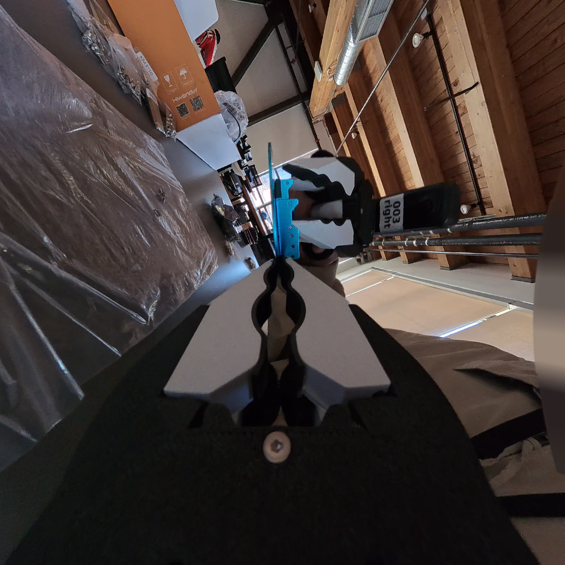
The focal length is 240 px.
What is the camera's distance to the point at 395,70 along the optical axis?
3264 mm

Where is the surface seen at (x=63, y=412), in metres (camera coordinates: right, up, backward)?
(-0.071, -0.042, -0.077)

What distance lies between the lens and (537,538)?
0.515 ft

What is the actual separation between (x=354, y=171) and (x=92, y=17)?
31.8 centimetres

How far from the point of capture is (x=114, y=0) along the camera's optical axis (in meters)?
0.331

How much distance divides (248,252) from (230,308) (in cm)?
59.7

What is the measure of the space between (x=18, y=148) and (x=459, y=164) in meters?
4.225

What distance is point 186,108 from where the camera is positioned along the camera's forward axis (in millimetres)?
371

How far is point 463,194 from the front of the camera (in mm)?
3284

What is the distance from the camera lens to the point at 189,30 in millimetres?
596

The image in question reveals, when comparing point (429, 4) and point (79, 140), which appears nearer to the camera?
point (79, 140)

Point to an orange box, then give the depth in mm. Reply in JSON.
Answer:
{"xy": [171, 61], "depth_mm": 352}

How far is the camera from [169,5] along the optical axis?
33.5cm

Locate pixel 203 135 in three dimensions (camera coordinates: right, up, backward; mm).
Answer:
(-145, 269, -435)

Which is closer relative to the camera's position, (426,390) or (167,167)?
(426,390)

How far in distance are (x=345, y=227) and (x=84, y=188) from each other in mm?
197

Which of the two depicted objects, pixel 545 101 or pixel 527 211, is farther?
pixel 527 211

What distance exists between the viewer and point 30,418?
7.1 centimetres
